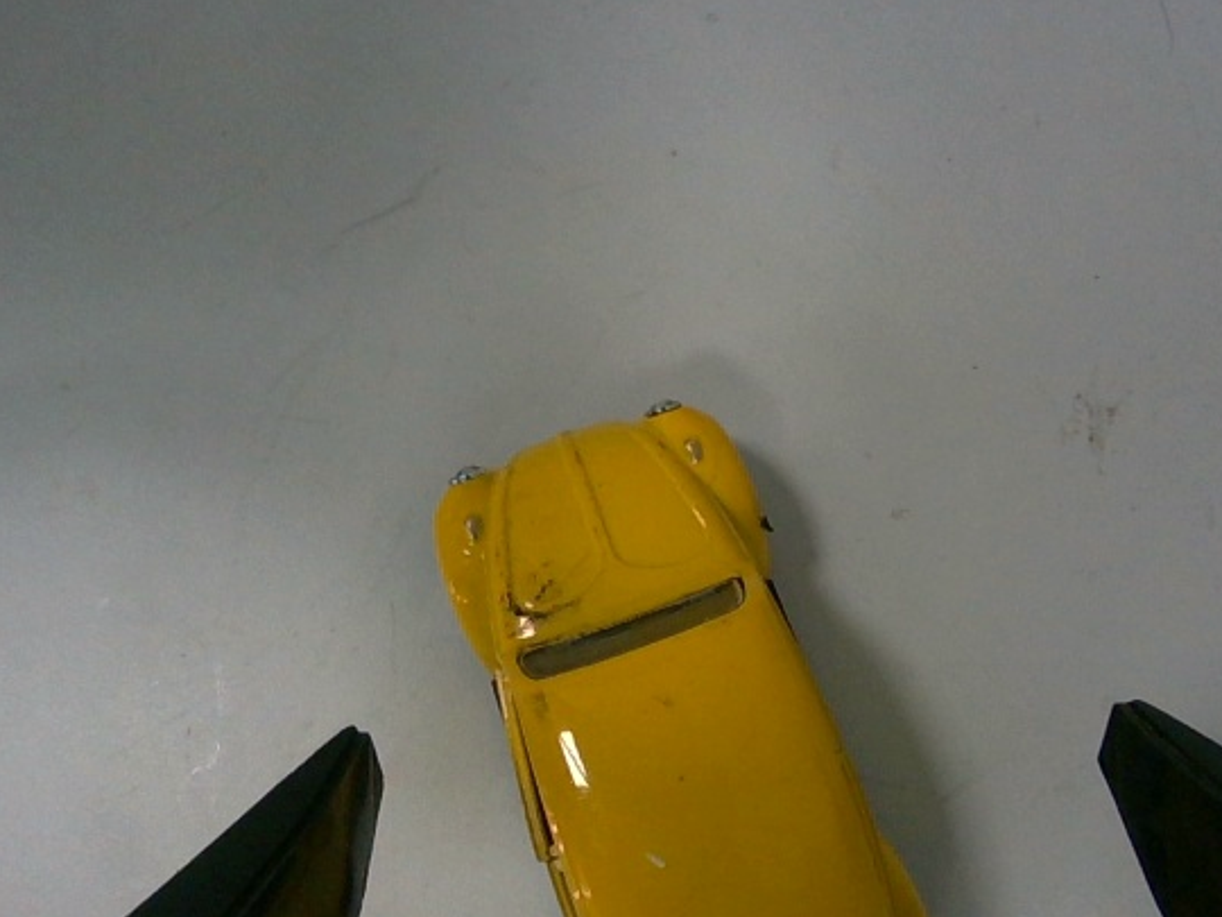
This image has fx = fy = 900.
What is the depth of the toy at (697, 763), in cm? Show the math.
Physical span ≈ 3.8 cm
Endpoints: (525, 818), (831, 722)
Span in the image = √((831 - 525)² + (818 - 722)²) = 321 px
Depth = focal length · physical span / span in the image = 900 · 3.8 / 321 = 10.7 cm
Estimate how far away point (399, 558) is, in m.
0.147
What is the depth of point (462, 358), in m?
0.157
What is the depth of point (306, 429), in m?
0.154
